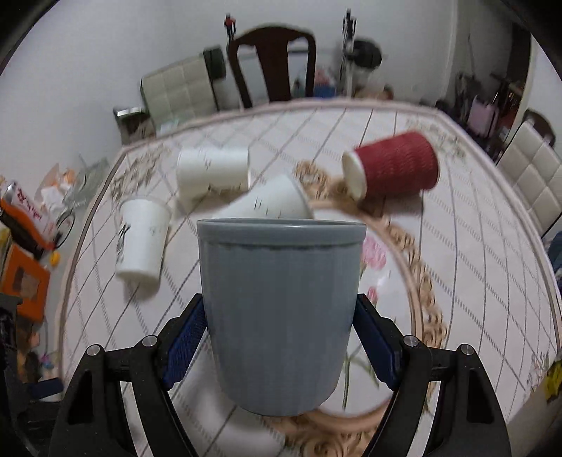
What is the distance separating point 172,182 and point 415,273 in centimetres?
36.1

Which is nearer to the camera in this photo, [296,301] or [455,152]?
[296,301]

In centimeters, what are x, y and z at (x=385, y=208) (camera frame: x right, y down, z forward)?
(13.2, -3.7, 24.6)

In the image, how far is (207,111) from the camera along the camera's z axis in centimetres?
99.2

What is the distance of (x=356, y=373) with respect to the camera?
0.154 metres

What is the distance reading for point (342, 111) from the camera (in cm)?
39.5

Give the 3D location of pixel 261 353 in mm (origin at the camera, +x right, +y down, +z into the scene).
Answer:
(-7, 47, 79)

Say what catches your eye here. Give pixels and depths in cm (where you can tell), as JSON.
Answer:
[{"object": "tablecloth", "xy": [474, 253]}, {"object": "grey cup", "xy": [281, 309], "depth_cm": 7.5}, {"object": "red cup", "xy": [394, 168], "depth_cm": 20.6}, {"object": "chair", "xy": [276, 59], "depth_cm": 74.4}]

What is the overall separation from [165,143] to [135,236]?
308 mm

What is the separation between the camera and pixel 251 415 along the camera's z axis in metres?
0.141

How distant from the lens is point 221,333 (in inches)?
3.38

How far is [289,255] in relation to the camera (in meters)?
0.071

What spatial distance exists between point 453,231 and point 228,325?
289 millimetres

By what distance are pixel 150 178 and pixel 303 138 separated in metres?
0.281

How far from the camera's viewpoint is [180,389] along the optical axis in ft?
0.508

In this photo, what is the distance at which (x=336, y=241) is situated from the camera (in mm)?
75

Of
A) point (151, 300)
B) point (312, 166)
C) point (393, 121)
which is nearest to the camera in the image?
point (151, 300)

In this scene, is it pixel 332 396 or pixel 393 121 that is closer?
pixel 332 396
